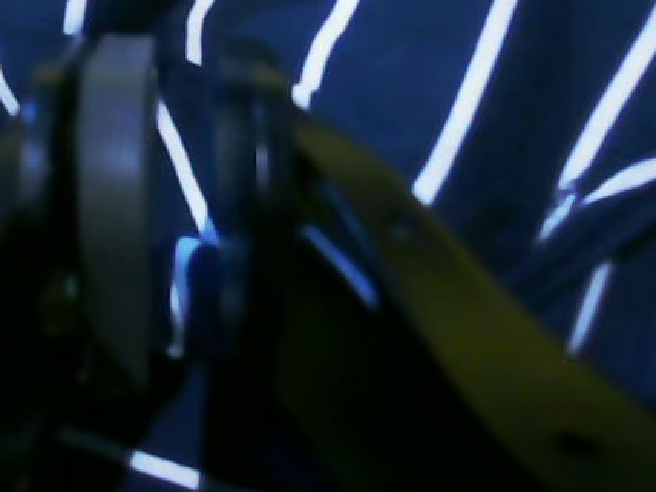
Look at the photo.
Looking at this photo, what's the depth of point [577, 318] (centimetres)? Roughly is fine.
about 13 centimetres
Give me the range from the camera to point [455, 311]. In centimetres, please. Roughly is fine.
about 7 centimetres
Length of the straight line joining point [551, 296] and point [455, 311] (centimetres)? Roughly is fine.
about 6 centimetres
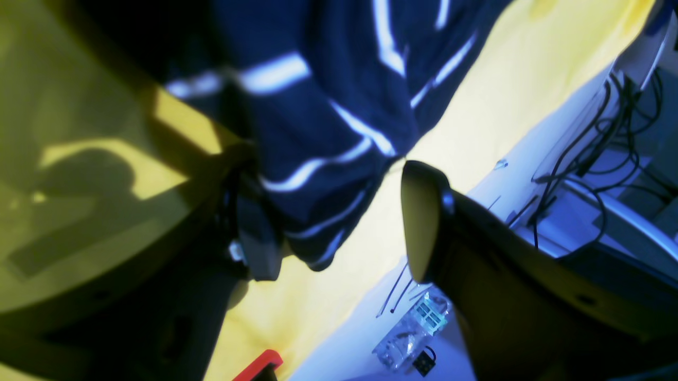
Looking at this photo, what's the depth of point [40, 84] (centimetres)? Roughly is fine.
about 6 centimetres
Give me the range from the camera to point [46, 103]. In centimetres, please. Roughly is fine.
about 6 centimetres
Length of the straight line joining point [40, 84] and point [89, 160] (centimetres)? Roughly is fine.
about 2 centimetres
